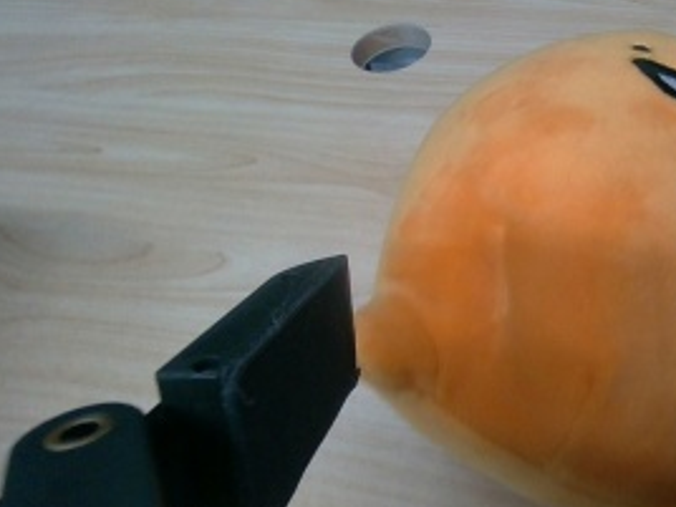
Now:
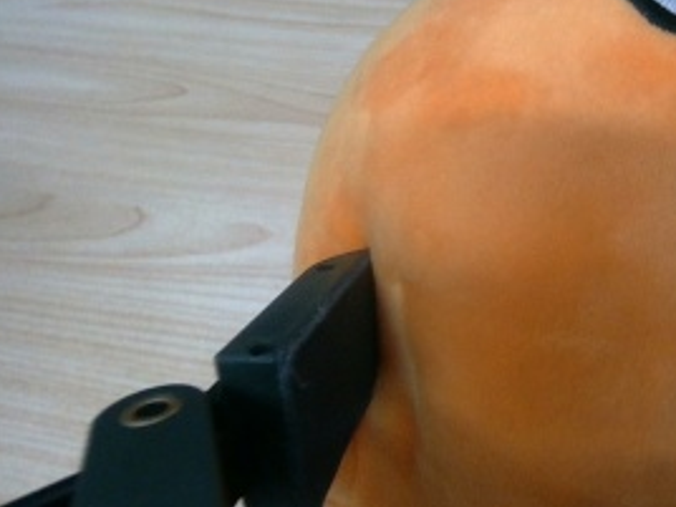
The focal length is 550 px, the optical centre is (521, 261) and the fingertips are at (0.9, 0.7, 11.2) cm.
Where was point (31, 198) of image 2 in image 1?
[135, 246]
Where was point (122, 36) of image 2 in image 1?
[203, 117]
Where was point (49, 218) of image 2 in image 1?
[150, 262]
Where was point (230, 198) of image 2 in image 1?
[294, 245]
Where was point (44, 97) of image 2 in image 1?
[143, 167]
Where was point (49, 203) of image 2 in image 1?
[150, 250]
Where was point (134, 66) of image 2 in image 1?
[214, 141]
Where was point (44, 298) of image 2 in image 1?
[149, 324]
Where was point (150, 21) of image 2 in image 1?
[225, 105]
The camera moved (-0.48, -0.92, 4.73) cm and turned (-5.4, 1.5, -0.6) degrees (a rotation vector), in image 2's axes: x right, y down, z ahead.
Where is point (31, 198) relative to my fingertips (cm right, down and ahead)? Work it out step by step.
Same point in image 1: (135, 246)
Lens distortion: small
With the camera's turn undone = (135, 246) rotated by (5.4, -1.5, 0.6) degrees = (111, 189)
Parallax in x = 111 - 31 = 80 px
Pixels from centre = 111 - 521 = -410 px
Depth = (focal length × move right - pixels from centre × move ahead) / parallax = (550 × (-0.48) - (-410) × 4.73) / 80 = (-264 - (-1939.3)) / 80 = 1675.3 / 80 = 20.9 cm
Right of the camera ≈ -18.8 cm
Down from the camera ≈ -2.4 cm
From the fingertips = (right, down, depth) - fingertips = (-18.8, -2.4, 20.9) - (0.9, 0.7, 11.2) = (-19.7, -3.1, 9.7) cm
Between the fingers? no
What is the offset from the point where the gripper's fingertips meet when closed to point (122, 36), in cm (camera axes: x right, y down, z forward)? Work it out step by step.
Same point in image 1: (203, 117)
Lens distortion: small
With the camera's turn undone = (203, 117) rotated by (5.4, -1.5, 0.6) degrees = (175, 54)
Parallax in x = 175 - 122 = 53 px
Pixels from centre = 175 - 521 = -346 px
Depth = (focal length × move right - pixels from centre × move ahead) / parallax = (550 × (-0.48) - (-346) × 4.73) / 53 = (-264 - (-1636.58)) / 53 = 1372.58 / 53 = 25.9 cm
Right of the camera ≈ -19.0 cm
Down from the camera ≈ -10.8 cm
From the fingertips = (right, down, depth) - fingertips = (-19.0, -10.8, 25.9) - (0.9, 0.7, 11.2) = (-19.9, -11.5, 14.7) cm
Between the fingers? no
